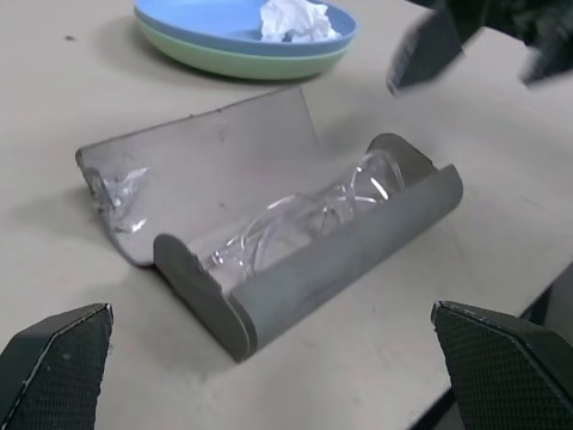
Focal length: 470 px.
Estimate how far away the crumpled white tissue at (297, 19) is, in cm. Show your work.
True size ~ 5.6 cm
Endpoints: (260, 19), (328, 19)
Size in pixels = 328 - 260 = 68 px
Distance from the camera = focal length * true size / size in pixels = 470 * 5.6 / 68 = 38.7 cm
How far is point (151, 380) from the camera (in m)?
0.162
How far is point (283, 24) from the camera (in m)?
0.381
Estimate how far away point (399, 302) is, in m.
0.206
